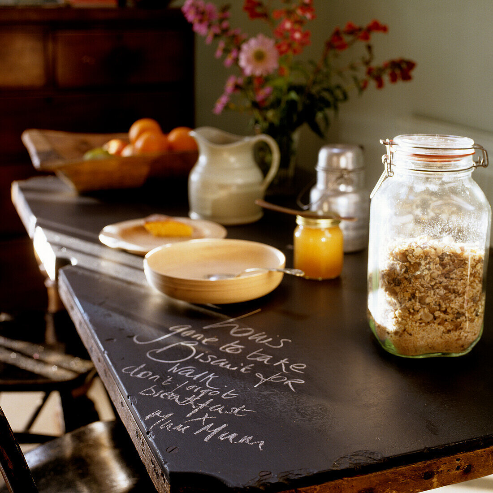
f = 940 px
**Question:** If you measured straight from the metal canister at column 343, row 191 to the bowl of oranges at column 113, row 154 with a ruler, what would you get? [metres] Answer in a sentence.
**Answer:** I'd say 0.59 metres.

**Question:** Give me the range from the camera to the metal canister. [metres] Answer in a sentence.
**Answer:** It's 1.48 metres away.

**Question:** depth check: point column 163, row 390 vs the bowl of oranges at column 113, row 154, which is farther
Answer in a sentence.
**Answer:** It's the bowl of oranges at column 113, row 154.

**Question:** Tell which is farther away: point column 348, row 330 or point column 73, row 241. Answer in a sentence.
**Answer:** Point column 73, row 241 is more distant.

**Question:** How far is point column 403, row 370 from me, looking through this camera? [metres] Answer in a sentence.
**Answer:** The depth is 1.11 metres.

